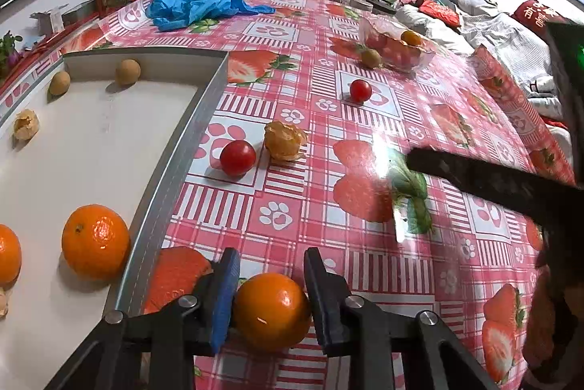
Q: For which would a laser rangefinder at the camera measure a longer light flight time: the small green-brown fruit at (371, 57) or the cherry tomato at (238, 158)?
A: the small green-brown fruit
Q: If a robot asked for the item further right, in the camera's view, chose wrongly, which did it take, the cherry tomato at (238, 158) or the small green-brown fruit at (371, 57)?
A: the cherry tomato
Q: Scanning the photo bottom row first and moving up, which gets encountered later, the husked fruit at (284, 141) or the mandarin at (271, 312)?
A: the husked fruit
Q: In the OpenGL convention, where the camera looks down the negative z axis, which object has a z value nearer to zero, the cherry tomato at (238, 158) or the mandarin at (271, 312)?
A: the mandarin
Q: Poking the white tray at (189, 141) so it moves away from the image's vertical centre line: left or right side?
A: right
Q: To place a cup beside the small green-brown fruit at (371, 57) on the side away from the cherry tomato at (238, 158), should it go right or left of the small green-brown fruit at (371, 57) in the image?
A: right
